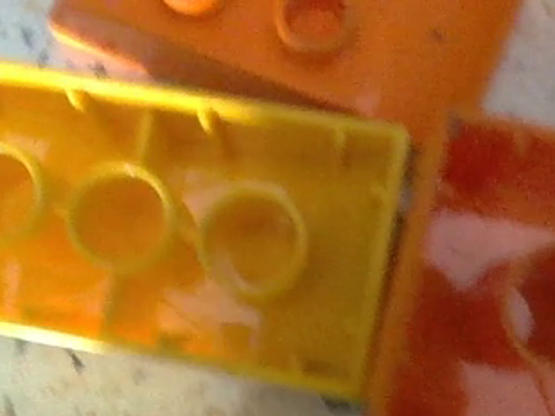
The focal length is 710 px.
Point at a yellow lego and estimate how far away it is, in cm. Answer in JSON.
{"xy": [49, 207], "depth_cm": 8.3}
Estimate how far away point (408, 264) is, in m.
0.063
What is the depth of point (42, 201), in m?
0.082
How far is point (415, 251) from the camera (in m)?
0.063
